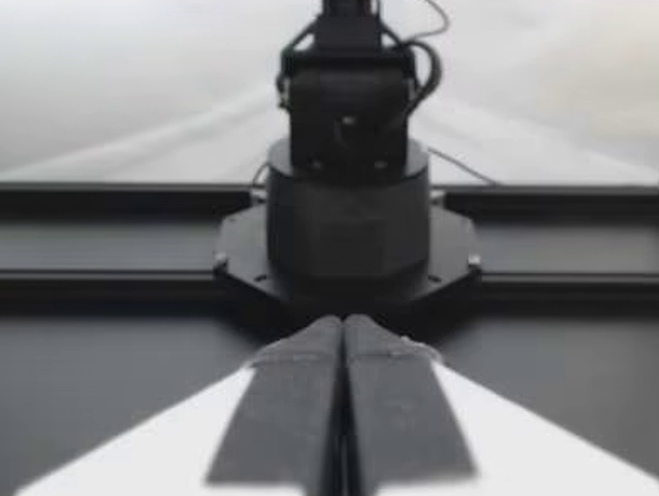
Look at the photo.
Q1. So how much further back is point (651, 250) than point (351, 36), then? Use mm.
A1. 131 mm

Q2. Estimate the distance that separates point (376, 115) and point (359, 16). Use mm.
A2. 65 mm

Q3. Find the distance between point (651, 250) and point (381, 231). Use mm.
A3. 243 mm

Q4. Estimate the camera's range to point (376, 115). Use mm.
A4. 711 mm

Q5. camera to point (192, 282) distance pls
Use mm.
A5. 779 mm

